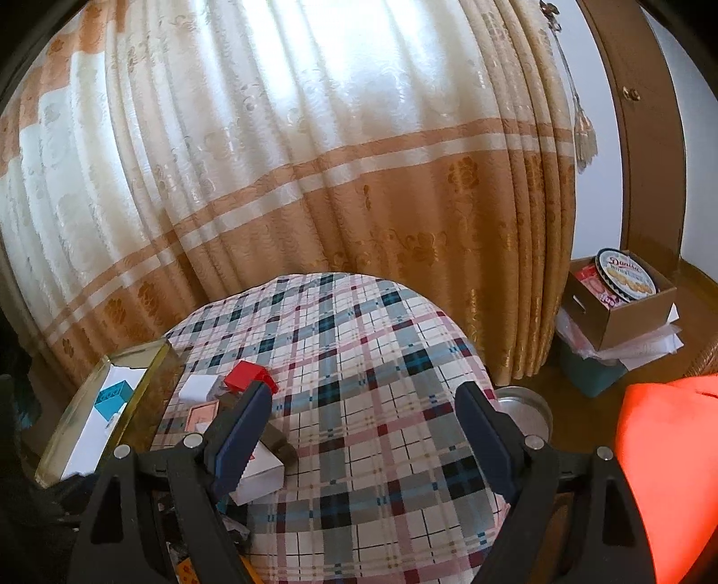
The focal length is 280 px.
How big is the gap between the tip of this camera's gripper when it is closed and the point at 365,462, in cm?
7.6

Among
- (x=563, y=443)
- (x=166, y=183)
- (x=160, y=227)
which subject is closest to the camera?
(x=166, y=183)

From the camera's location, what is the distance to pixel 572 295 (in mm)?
650

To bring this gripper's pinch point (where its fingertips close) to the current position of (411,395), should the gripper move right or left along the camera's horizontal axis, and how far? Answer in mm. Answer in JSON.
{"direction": "right", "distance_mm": 37}

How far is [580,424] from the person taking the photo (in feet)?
1.845

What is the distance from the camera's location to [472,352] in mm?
218

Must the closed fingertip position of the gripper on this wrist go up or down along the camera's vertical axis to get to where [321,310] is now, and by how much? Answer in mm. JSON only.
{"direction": "up", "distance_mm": 35}

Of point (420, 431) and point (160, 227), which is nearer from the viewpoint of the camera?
point (420, 431)

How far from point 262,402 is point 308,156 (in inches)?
18.65

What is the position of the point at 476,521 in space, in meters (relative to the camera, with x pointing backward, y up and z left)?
(-0.107, -0.115, -0.062)

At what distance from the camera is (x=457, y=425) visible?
16.5cm

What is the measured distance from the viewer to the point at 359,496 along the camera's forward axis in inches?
5.73

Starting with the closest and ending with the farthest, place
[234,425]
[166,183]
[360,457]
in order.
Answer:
1. [234,425]
2. [360,457]
3. [166,183]

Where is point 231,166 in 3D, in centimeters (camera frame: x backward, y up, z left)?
(-41.1, 25.9, 23.7)

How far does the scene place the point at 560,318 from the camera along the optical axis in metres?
0.684

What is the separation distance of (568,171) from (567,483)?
0.659 meters

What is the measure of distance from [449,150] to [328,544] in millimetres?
658

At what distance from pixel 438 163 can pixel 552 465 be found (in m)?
0.579

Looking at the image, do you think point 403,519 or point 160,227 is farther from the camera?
point 160,227

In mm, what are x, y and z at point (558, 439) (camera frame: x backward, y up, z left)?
(-565, -365, -552)

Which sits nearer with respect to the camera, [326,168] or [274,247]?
[326,168]

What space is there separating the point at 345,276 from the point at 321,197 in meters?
0.186

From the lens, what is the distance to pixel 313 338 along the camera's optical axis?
313 mm

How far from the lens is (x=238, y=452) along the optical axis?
75 millimetres

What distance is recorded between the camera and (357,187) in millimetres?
461

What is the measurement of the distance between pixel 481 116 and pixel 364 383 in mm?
519

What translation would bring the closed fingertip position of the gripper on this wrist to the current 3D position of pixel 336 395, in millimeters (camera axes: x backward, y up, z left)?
(-99, -37, 23)
